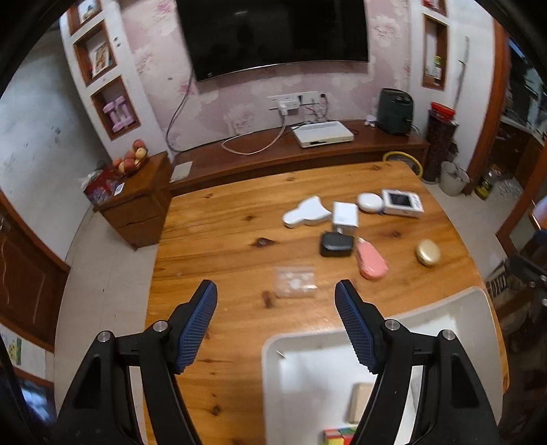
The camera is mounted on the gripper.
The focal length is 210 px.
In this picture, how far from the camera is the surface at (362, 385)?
190 mm.

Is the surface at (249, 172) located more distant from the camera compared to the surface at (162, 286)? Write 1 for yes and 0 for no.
1

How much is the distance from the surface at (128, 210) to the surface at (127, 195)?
120 mm.

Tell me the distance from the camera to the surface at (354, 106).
1202 mm.

